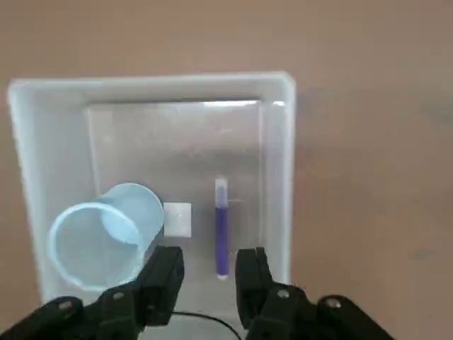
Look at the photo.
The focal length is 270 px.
Counting pixel columns from the left edge, does the holder at (100, 240) come before the middle column?
Answer:
Yes
To slide the holder at (100, 240) away from the centre of the photo, which side of it should I push, left or right?
Answer:
Right
